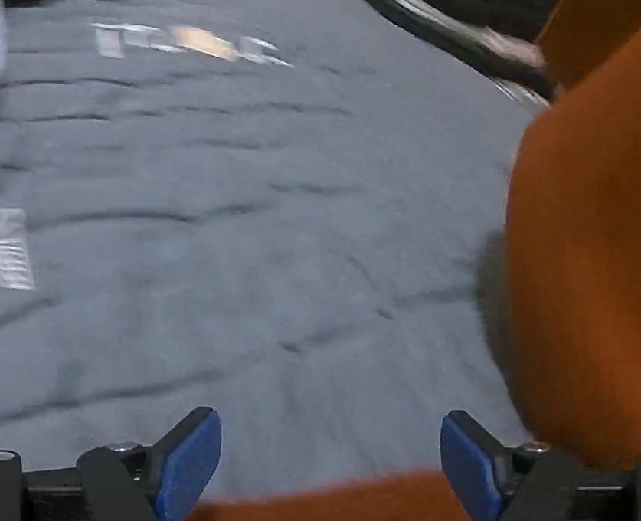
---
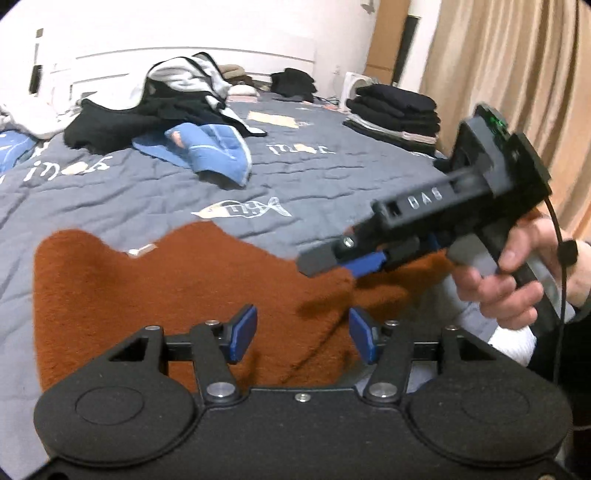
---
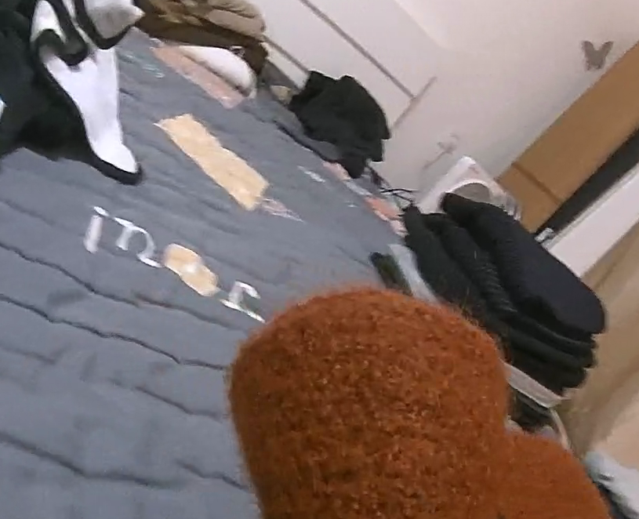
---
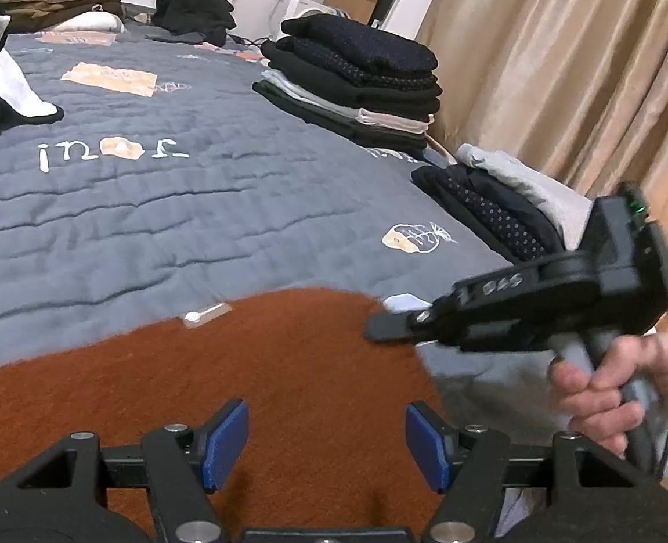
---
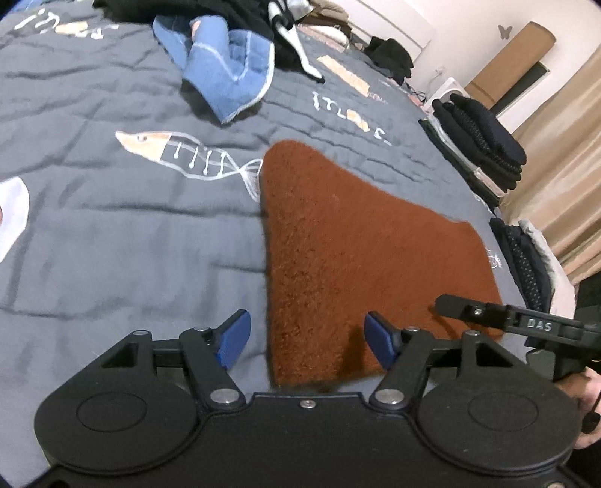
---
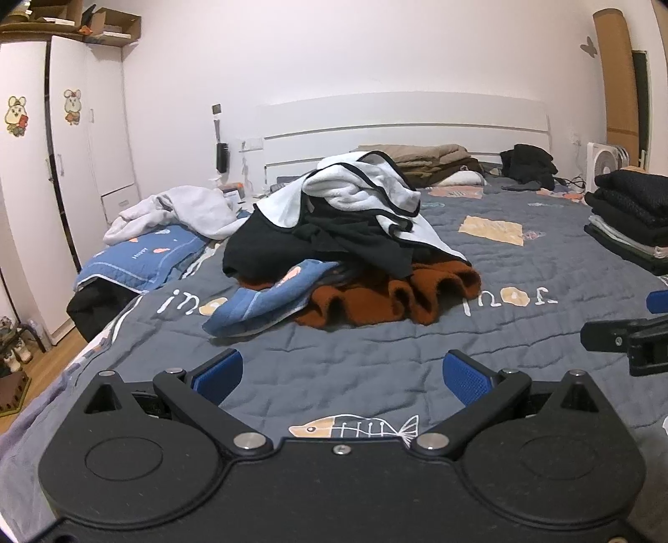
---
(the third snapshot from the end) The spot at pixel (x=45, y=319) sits 23.3 cm from the camera.
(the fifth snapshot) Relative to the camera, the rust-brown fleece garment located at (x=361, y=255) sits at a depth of 21.0 cm.
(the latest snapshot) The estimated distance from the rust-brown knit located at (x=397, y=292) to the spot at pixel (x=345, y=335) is 10.3 cm.
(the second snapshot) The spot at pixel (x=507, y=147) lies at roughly 14.4 cm from the camera.
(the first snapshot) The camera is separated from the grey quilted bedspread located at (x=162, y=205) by 31.1 cm.
